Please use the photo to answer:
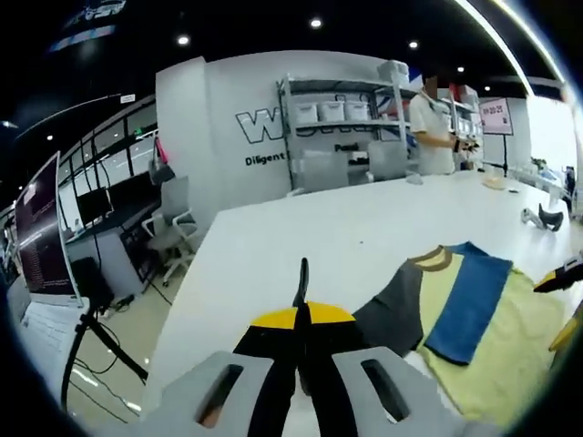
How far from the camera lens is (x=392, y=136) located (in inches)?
108.23

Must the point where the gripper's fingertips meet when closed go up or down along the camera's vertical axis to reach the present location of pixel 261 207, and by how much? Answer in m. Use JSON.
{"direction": "up", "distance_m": 0.105}

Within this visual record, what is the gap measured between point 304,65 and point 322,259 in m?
2.97

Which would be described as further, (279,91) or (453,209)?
(279,91)

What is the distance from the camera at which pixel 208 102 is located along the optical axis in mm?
2039

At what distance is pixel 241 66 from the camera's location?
6.740ft

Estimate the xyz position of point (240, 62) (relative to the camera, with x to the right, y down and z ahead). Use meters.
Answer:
(-0.793, -2.237, 2.025)

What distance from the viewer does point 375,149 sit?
212.8cm

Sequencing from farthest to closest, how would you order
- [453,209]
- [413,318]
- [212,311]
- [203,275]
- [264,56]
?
[264,56], [453,209], [203,275], [212,311], [413,318]

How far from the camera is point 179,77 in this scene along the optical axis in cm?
170.2

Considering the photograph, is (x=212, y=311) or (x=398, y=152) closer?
(x=212, y=311)

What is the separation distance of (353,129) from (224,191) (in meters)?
2.12

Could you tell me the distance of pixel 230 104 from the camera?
219.4 centimetres

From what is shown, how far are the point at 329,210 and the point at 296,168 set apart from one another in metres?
1.47

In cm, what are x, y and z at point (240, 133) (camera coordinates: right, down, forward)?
(-74.3, -114.1, 235.7)

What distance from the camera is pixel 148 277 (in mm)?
1535

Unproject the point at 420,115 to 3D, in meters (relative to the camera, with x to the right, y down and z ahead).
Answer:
(0.932, -0.773, 1.079)

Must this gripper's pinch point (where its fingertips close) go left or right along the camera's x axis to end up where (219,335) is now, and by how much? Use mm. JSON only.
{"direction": "left", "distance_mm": 128}

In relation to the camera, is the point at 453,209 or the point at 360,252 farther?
the point at 453,209

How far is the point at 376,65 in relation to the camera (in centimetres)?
241.1

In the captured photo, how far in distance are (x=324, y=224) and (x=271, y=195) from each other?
6.991 feet

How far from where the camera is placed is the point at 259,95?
2.25 metres

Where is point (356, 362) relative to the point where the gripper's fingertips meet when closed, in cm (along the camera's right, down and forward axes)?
(2.3, -0.3, -7.6)

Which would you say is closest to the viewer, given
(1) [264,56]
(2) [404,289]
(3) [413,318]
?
(3) [413,318]

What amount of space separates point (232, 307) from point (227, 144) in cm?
246.2

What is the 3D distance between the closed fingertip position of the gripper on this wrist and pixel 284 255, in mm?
374

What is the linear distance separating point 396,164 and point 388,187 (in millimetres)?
1505
